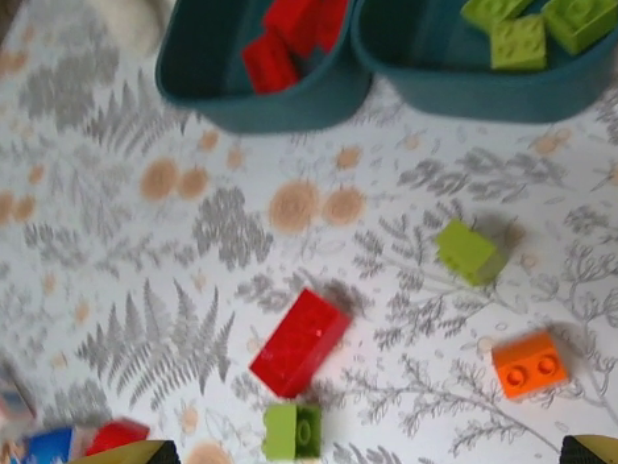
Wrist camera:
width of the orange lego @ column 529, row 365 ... 0.031 meters.
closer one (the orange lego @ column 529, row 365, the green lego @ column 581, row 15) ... The orange lego.
